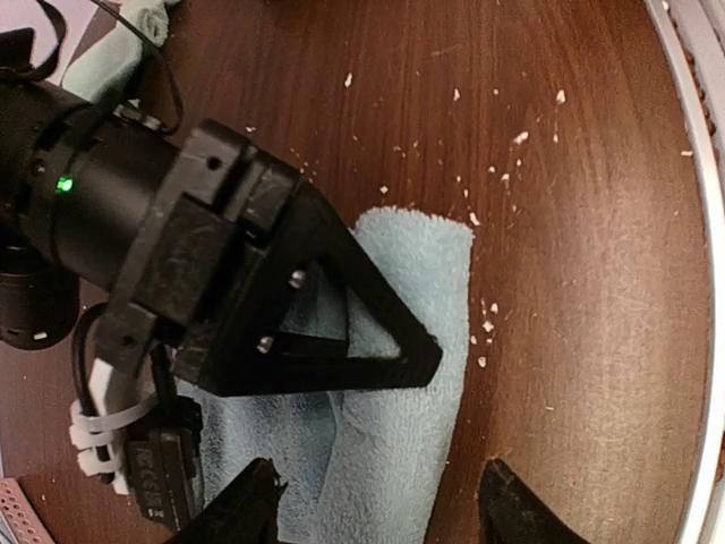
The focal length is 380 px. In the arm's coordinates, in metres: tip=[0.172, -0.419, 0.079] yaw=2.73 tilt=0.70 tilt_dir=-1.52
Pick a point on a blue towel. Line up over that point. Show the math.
Blue towel: at (358, 456)
Going straight down, the gripper lands at: (424, 440)
Error right in the picture ≈ -0.027 m
Error up in the picture ≈ -0.008 m
Picture right, in the arm's axes = (cos(yaw), sin(yaw)) = (cos(2.73), sin(2.73)) = (-0.916, 0.400)
Picture up, in the arm's axes = (-sin(yaw), cos(yaw)) = (-0.400, -0.916)
Move = error right × picture right + error up × picture up = -0.027 × (-0.916, 0.400) + (-0.008) × (-0.400, -0.916) = (0.028, -0.003) m
Goal = tip + move = (0.172, -0.419) + (0.028, -0.003) = (0.200, -0.422) m
Distance to move = √(0.028² + (-0.003)²) = 0.028 m
Lined up before moving (within 0.02 m)? 0.028 ≥ 0.02, so no
